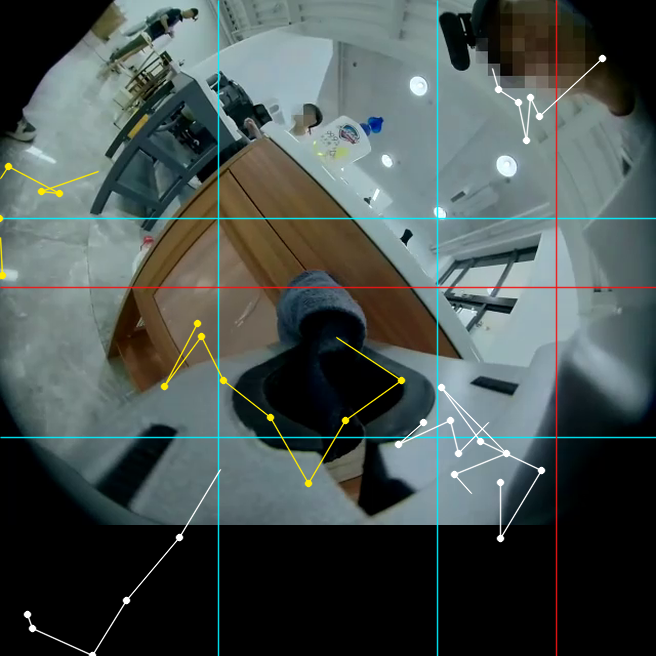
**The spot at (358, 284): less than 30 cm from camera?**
yes

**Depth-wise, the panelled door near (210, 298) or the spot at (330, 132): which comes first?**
panelled door near (210, 298)

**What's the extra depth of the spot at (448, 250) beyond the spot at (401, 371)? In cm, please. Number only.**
495.8

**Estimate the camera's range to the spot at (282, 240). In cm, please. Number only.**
16.5

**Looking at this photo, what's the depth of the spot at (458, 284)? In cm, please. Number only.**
390.3

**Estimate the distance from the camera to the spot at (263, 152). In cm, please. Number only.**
17.7

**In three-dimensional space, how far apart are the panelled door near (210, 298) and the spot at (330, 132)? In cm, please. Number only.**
32.4

